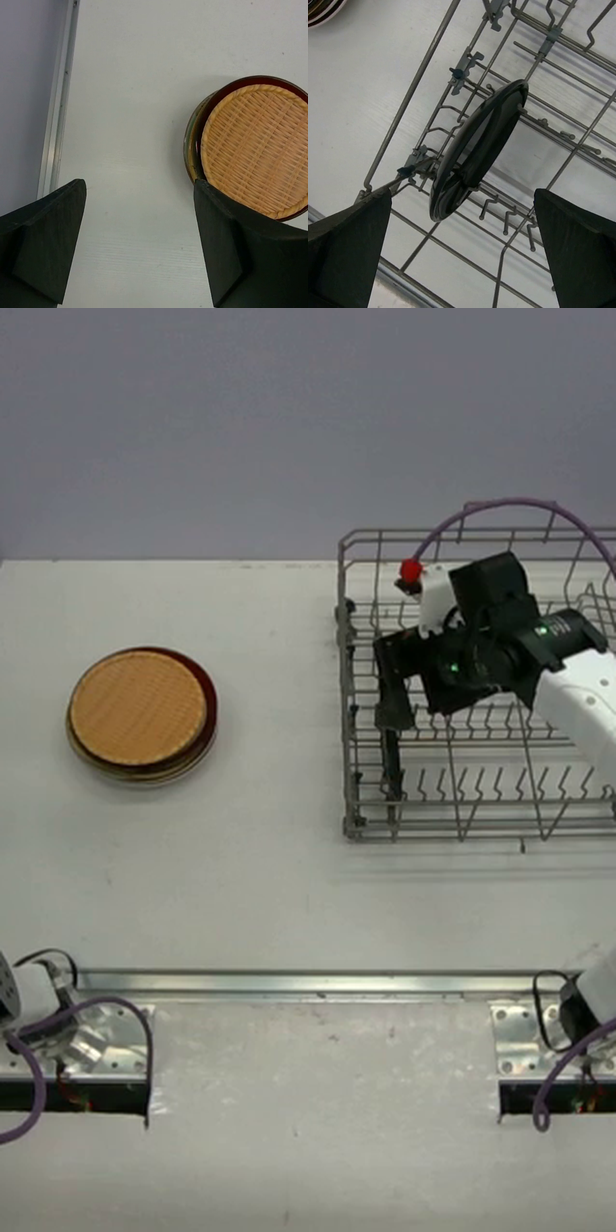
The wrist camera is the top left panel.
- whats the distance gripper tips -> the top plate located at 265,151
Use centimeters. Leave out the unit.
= 24.5
